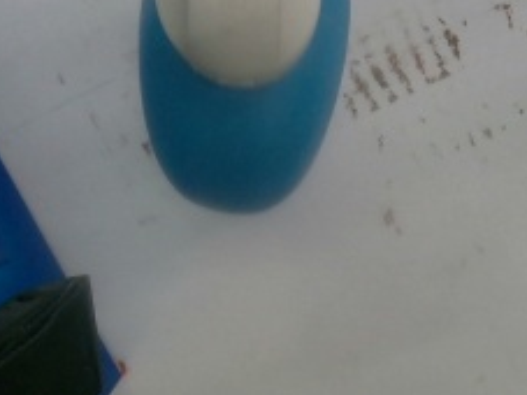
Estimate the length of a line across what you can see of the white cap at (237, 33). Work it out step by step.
Physical span ≈ 2.9 cm
Edges: (168, 33), (312, 33)
Apparent span = 312 − 168 = 144 px
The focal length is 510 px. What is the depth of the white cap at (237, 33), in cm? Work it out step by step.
Depth = focal length × physical span / apparent span = 510 × 2.9 / 144 = 10.3 cm
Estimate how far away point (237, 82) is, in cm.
10.7
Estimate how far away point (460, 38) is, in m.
0.281
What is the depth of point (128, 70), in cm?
27.6
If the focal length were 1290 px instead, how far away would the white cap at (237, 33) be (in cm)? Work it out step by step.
Depth = focal length × physical span / apparent span = 1290 × 2.9 / 144 = 26.0 cm
